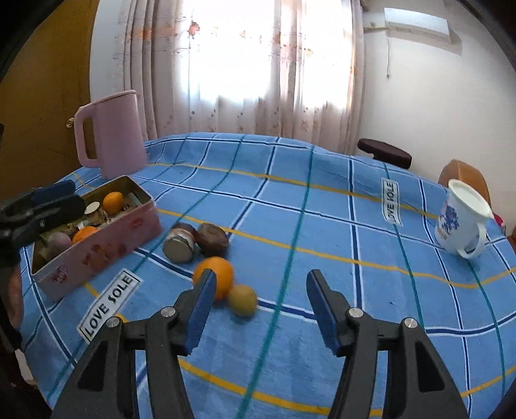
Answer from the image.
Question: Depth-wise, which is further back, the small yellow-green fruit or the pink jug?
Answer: pink jug

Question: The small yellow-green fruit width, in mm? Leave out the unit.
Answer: 25

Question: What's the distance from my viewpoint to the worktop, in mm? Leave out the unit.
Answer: 256

